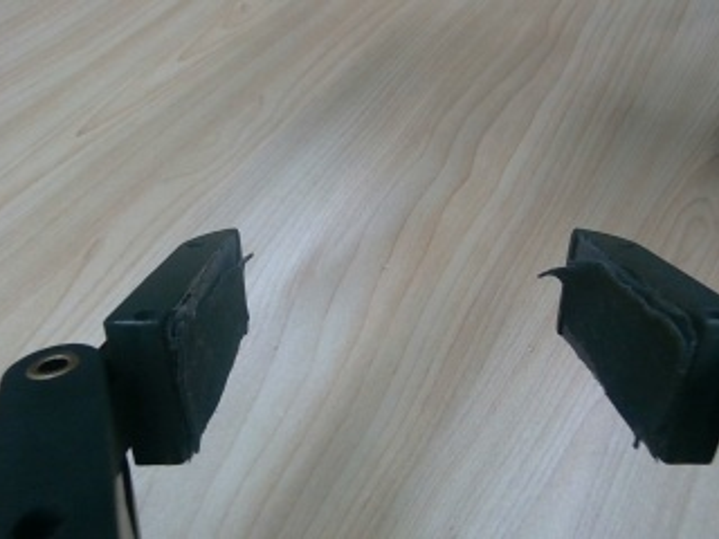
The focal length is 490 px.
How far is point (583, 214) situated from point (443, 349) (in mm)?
105

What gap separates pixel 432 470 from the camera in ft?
0.61

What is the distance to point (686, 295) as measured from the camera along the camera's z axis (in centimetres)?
7.5

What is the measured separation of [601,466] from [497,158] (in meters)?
0.16

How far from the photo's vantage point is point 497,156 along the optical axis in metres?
0.26

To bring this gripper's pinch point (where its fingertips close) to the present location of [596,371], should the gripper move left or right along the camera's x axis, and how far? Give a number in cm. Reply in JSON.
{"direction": "right", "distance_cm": 3.4}

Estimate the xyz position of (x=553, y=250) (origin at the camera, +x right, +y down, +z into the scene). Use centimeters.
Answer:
(9.4, -0.9, 23.4)

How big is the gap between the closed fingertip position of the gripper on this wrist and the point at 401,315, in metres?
0.11

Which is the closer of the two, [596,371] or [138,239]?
[596,371]

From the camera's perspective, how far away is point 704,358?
0.07m

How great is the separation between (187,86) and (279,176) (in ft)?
0.30

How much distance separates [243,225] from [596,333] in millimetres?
182

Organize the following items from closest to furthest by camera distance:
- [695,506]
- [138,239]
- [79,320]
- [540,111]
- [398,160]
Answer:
[695,506] → [79,320] → [138,239] → [398,160] → [540,111]

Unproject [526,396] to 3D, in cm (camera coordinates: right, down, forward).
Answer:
(6.9, 5.3, 20.0)

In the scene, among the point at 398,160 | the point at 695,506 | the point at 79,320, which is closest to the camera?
the point at 695,506

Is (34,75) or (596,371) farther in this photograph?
(34,75)

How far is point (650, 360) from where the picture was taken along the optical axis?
77mm

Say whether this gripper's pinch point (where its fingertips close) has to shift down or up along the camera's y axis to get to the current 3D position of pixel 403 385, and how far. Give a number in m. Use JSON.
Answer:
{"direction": "down", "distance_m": 0.042}

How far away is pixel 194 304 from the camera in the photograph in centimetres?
7.7

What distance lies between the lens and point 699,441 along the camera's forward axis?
2.89 inches

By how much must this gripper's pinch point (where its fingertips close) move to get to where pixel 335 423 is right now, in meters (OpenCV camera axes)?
(-0.022, 0.055, 0.082)

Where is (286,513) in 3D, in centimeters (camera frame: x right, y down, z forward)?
(-2.7, 9.0, 17.9)

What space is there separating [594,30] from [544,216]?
168 millimetres

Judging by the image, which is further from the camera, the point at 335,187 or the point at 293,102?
the point at 293,102

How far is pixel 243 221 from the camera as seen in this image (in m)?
0.24

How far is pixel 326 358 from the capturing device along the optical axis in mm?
207

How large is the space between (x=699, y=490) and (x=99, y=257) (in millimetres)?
273
